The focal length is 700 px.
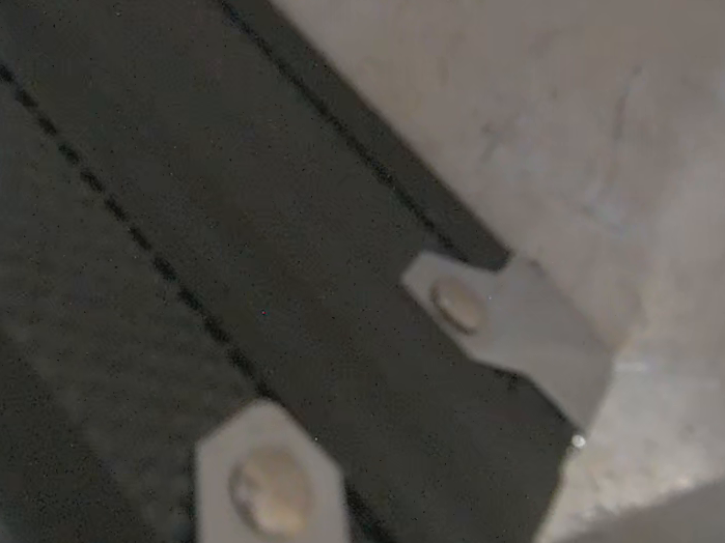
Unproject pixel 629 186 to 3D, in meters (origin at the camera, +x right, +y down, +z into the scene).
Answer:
(0.024, -0.008, 0.077)

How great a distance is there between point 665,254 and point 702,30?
2.0 centimetres

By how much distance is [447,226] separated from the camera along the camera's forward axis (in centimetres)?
8.0

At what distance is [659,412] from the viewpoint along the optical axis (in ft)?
0.28

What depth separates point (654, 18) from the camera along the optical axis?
0.07m

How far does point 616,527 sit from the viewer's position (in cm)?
9.2

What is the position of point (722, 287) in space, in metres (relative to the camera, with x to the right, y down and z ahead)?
(0.032, 0.001, 0.077)

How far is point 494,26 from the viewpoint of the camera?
0.252 ft

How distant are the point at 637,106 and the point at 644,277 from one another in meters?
0.02

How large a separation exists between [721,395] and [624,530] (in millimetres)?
20

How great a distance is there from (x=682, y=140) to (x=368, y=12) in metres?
0.03

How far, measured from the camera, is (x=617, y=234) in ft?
0.26

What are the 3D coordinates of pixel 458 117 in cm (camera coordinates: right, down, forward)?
(0.9, -1.6, 8.2)

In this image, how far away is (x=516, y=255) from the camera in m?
0.08

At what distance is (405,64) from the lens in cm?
8.2

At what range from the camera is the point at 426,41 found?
8.1 centimetres
